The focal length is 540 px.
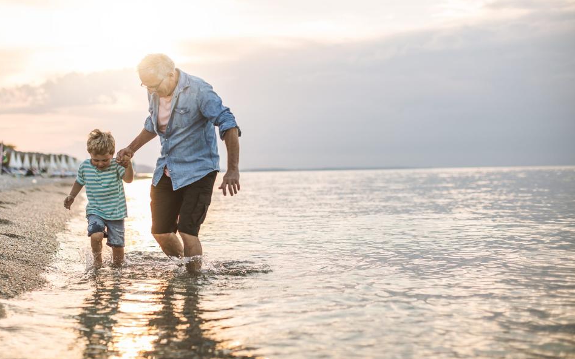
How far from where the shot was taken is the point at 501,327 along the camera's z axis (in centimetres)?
368

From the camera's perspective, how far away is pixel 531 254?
7153mm

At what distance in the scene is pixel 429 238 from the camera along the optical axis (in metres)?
9.36

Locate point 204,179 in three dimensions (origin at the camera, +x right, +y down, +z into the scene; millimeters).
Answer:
(-804, -3, 5250)

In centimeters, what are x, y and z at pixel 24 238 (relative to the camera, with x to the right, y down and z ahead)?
(-383, 86, 792)

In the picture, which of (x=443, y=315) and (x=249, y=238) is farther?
(x=249, y=238)

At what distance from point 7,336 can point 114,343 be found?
2.33 feet

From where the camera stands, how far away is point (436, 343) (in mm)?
3356

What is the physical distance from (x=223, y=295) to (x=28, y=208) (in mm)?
10851

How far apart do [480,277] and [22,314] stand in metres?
4.22

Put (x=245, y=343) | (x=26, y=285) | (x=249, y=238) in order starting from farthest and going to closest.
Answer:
(x=249, y=238)
(x=26, y=285)
(x=245, y=343)

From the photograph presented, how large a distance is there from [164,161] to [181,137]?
32cm

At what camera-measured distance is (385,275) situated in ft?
18.9

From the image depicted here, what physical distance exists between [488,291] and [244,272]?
2.61 m

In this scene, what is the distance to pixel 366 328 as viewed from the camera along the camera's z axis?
3698 mm

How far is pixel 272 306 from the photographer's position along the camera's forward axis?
4390 millimetres

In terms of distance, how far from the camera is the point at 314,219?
14.1 metres

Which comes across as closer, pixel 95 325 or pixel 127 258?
pixel 95 325

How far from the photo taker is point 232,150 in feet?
16.2

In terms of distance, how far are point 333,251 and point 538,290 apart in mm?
3448

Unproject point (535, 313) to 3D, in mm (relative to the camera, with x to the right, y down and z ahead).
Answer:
(1849, 1001, 4041)

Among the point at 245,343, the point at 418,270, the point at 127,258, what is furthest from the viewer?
the point at 127,258

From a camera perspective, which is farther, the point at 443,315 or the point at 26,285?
the point at 26,285
